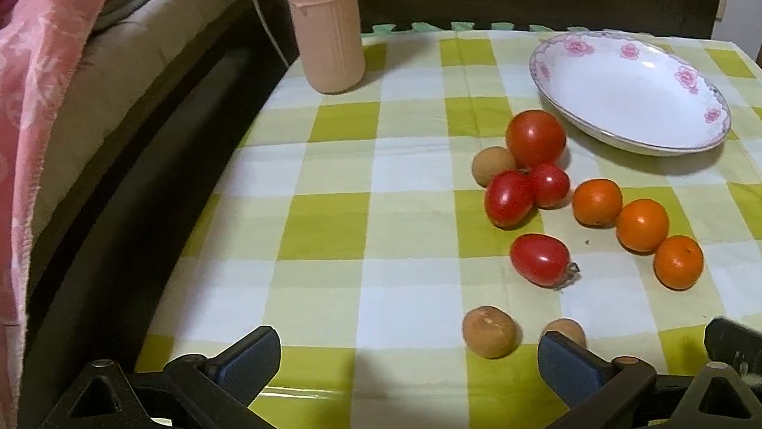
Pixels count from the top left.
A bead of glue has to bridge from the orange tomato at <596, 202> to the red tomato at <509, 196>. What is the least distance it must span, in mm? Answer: 27 millimeters
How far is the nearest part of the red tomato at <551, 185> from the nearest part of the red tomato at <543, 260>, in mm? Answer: 40 millimeters
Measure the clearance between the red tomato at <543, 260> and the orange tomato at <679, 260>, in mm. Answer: 53 millimeters
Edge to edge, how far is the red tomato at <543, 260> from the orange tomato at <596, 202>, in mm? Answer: 35 millimeters
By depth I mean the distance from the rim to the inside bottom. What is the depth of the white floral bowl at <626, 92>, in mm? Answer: 28 millimeters
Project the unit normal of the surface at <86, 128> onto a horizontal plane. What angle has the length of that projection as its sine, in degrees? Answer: 83°
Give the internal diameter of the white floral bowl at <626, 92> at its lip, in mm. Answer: 173 millimeters
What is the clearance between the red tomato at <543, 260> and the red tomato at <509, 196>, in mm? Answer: 20 millimeters
